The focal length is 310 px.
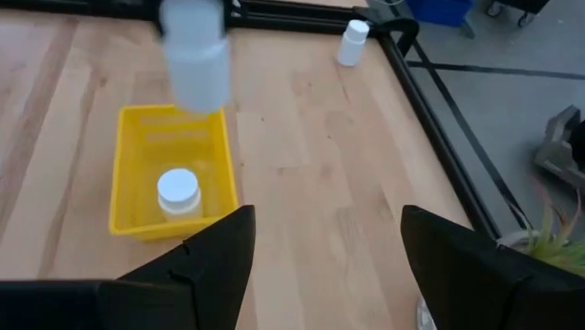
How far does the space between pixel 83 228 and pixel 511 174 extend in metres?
1.985

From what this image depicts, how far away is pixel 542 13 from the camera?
307.8cm

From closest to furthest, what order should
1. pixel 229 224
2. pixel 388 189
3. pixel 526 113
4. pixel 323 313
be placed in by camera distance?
1. pixel 229 224
2. pixel 323 313
3. pixel 388 189
4. pixel 526 113

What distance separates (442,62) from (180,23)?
244.6cm

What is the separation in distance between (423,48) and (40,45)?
2390 millimetres

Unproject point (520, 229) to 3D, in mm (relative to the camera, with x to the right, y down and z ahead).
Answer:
(1119, 314, 1489)

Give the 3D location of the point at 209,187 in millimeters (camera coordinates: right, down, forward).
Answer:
(-100, 26, 374)

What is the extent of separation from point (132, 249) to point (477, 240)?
12.89 inches

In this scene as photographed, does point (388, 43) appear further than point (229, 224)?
Yes

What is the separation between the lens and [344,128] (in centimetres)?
47.2

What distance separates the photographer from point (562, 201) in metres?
1.652

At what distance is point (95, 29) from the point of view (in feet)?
1.601

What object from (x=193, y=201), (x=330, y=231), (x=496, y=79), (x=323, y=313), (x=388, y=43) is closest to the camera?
(x=193, y=201)

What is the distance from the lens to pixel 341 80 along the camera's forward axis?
535mm

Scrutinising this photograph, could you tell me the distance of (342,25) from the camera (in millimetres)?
606

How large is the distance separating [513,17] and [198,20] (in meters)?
3.760

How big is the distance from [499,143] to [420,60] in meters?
0.779

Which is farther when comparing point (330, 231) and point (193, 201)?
point (330, 231)

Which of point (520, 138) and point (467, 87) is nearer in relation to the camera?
point (520, 138)

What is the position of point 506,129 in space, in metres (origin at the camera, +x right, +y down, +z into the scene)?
(1.350, -0.223, 1.919)

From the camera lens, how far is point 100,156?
1.207 ft

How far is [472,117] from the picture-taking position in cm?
192.5

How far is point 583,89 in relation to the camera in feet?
7.834
